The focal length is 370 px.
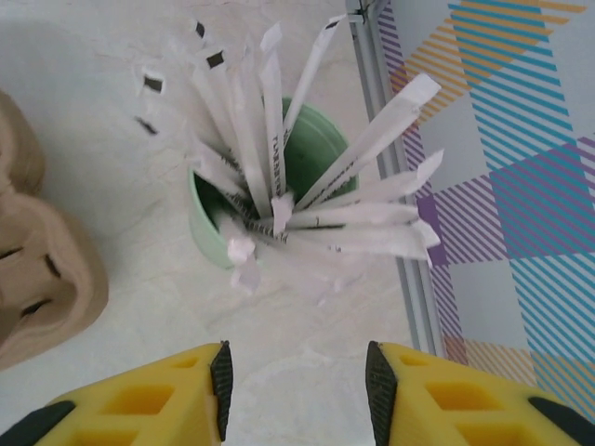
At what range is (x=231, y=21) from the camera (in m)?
0.40

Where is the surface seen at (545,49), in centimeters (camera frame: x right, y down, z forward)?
(20.5, -14.2, 29.5)

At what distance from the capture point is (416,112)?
0.610 ft

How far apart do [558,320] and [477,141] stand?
182 millimetres

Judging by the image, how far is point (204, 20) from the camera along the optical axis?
0.39 metres

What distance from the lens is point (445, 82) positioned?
1.321 feet

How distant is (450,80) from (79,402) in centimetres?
43.6

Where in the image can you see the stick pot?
(206, 233)

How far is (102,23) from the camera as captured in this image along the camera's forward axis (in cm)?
36.1

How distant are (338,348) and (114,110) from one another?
32.4 cm

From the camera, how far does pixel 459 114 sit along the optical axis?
390mm

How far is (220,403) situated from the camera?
8.3cm

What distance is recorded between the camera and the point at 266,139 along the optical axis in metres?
0.21

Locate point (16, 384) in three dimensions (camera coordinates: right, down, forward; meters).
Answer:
(-0.227, 0.131, 0.296)

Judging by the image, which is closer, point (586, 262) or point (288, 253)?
point (288, 253)

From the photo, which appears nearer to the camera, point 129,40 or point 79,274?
point 79,274

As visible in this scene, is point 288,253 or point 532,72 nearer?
point 288,253

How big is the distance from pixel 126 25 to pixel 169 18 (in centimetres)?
4.4
